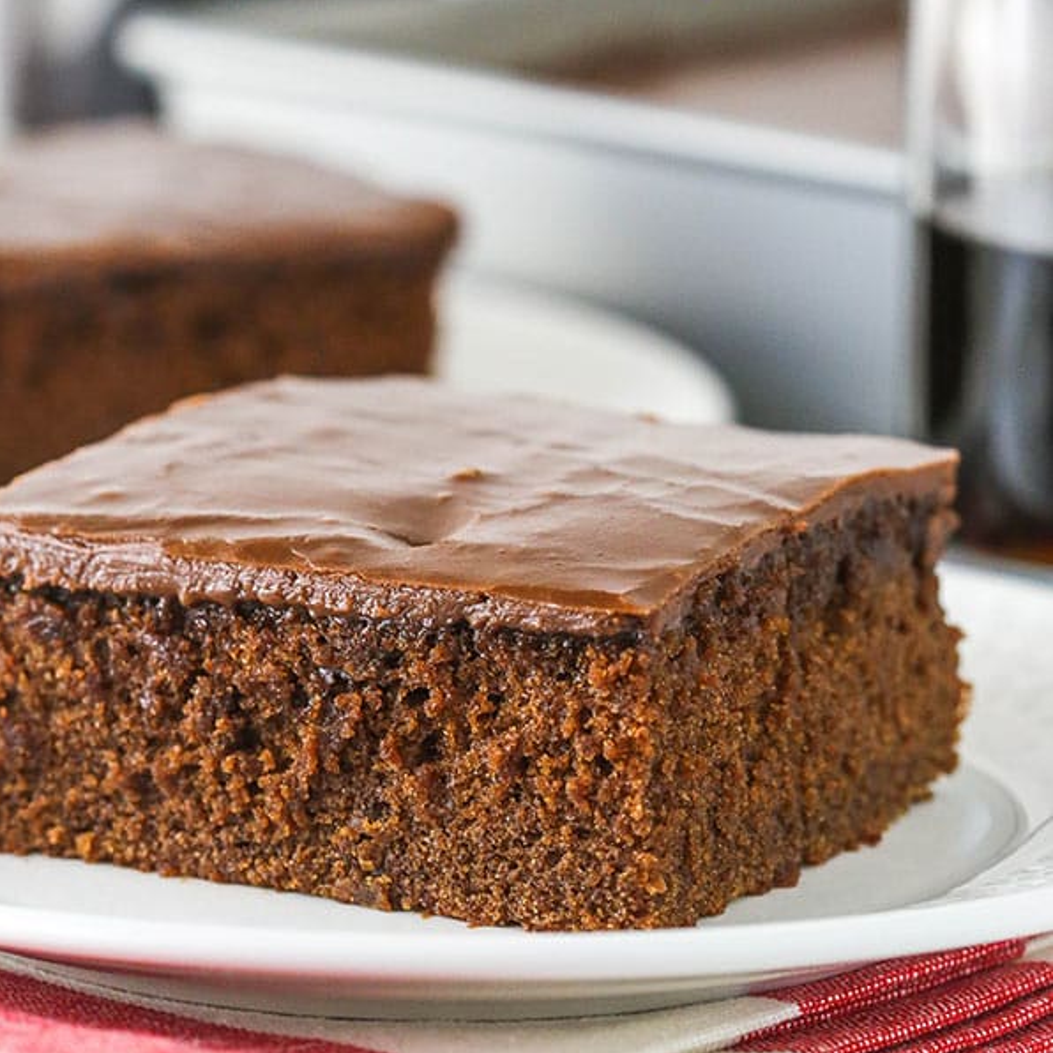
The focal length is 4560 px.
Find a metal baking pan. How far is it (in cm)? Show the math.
Pixel: (592, 154)
Edges: (143, 9), (907, 276)
Size in the image = sqrt((907 - 143)**2 + (276 - 9)**2) = 809 px
Real size ~ 12.5 cm
Distance = focal length * real size / size in the image = 4560 * 12.5 / 809 = 70.5 cm
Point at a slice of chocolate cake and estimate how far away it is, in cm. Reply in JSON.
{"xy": [453, 649], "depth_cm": 46.0}
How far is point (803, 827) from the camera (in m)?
0.48
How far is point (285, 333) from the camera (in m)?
0.66
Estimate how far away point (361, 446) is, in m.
0.50
